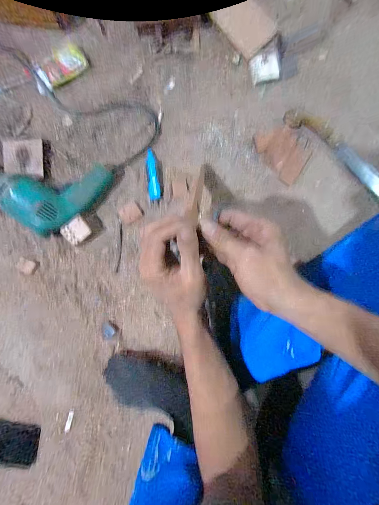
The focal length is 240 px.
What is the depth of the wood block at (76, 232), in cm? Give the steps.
Edge pixels: (64, 239), (86, 222)
True size ≈ 5.4 cm
Size in pixels = √((86 − 64)² + (239 − 222)²) = 28 px
Distance = focal length × true size / size in pixels = 240 × 5.4 / 28 = 46.3 cm
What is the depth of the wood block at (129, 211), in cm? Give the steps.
Edge pixels: (119, 218), (141, 208)
True size ≈ 4.8 cm
Size in pixels = √((141 − 119)² + (218 − 208)²) = 24 px
Distance = focal length × true size / size in pixels = 240 × 4.8 / 24 = 48.0 cm
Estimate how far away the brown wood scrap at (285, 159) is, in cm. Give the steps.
Edge pixels: (257, 133), (298, 178)
True size ≈ 12.2 cm
Size in pixels = √((298 − 257)² + (178 − 133)²) = 61 px
Distance = focal length × true size / size in pixels = 240 × 12.2 / 61 = 48.0 cm
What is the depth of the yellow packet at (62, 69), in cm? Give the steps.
Edge pixels: (36, 79), (85, 53)
True size ≈ 11.5 cm
Size in pixels = √((85 − 36)² + (79 − 53)²) = 55 px
Distance = focal length × true size / size in pixels = 240 × 11.5 / 55 = 50.2 cm
